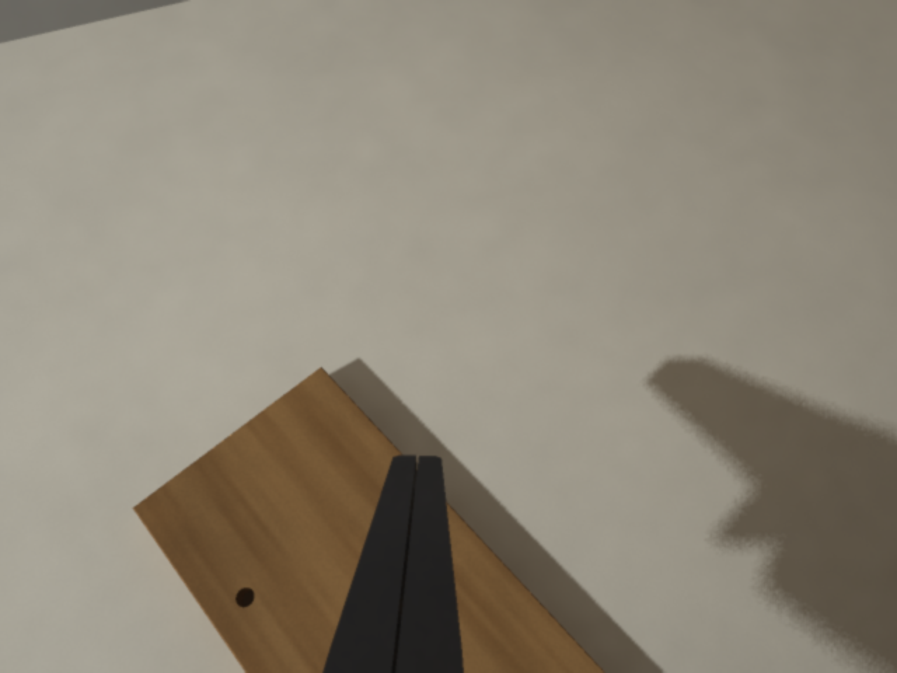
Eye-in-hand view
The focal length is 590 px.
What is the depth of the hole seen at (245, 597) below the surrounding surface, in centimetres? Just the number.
0.7

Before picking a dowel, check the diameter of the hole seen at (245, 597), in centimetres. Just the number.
0.5

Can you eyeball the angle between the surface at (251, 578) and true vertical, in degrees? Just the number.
90

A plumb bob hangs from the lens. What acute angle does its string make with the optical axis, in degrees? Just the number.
30

